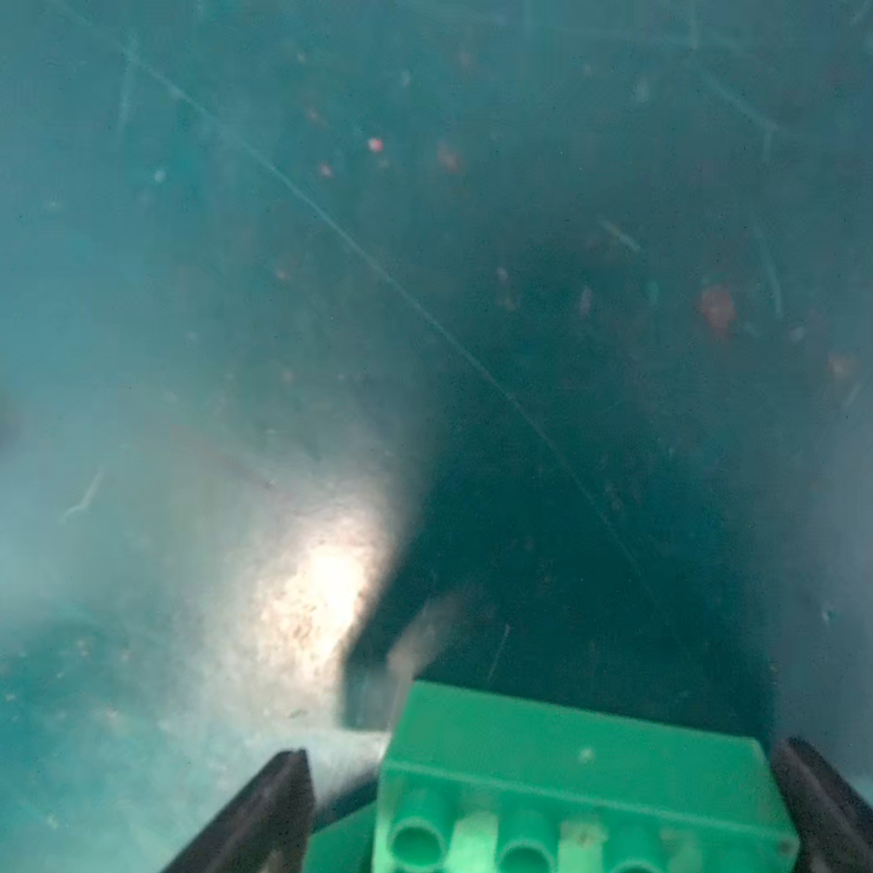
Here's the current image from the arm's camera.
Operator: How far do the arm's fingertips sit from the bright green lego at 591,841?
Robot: 18 millimetres
